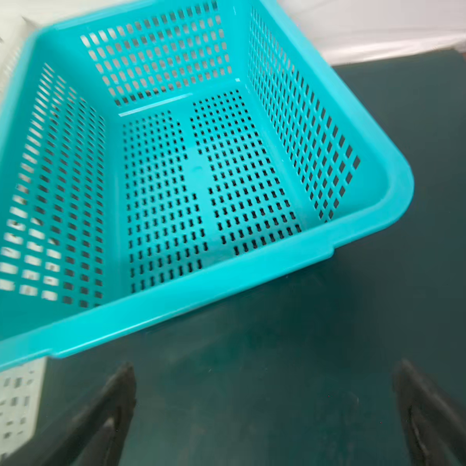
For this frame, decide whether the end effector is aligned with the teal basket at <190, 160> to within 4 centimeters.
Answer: Nope.
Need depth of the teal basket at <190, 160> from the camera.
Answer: 31.7 centimeters.
